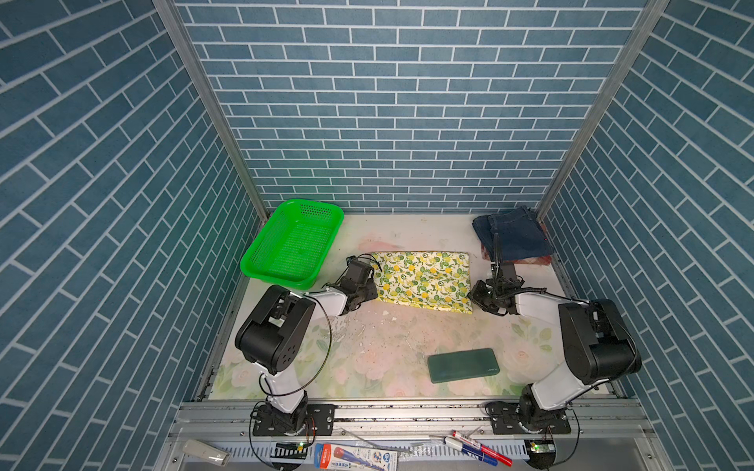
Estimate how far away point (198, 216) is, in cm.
84.5
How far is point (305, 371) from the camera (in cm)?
83.6
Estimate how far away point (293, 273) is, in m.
1.044
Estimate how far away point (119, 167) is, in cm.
59.8
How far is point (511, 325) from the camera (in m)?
0.927
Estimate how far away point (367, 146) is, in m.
1.029
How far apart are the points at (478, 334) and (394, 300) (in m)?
0.289
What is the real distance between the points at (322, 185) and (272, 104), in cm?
34.0
